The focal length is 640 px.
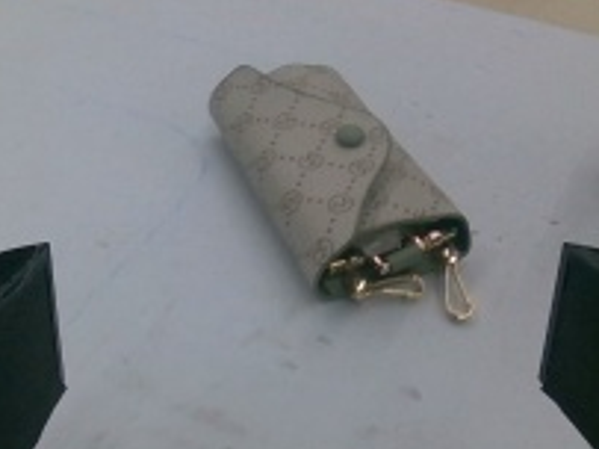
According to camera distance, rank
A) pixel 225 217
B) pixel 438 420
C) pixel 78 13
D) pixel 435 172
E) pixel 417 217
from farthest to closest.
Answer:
pixel 78 13 → pixel 435 172 → pixel 225 217 → pixel 417 217 → pixel 438 420

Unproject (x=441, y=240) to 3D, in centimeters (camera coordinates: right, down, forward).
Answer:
(4.7, 0.6, 22.0)

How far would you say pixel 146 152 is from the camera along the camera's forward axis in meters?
0.27

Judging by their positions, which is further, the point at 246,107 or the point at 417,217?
the point at 246,107

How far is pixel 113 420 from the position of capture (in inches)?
6.90

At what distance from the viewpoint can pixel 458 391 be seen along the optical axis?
195 millimetres

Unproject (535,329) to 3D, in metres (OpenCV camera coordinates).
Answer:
(0.078, 0.035, 0.218)

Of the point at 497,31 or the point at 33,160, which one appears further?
the point at 497,31

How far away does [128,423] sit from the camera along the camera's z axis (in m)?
0.17

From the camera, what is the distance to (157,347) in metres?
0.20

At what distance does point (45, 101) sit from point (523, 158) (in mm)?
216

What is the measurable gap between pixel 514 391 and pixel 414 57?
0.20 meters

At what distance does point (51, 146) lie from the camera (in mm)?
268

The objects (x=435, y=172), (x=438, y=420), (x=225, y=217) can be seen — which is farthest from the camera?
(x=435, y=172)

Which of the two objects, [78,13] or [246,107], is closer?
[246,107]

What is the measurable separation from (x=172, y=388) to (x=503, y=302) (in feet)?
0.38

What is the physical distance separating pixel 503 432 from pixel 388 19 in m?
0.26

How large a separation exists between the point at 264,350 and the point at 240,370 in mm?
11

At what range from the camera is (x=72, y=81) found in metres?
0.31

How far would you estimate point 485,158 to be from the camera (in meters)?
0.29

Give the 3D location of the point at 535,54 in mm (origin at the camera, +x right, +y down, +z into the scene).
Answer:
(124, -89, 357)

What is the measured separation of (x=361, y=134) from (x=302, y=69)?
2.29 inches

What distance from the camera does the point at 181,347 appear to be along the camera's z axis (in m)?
0.20
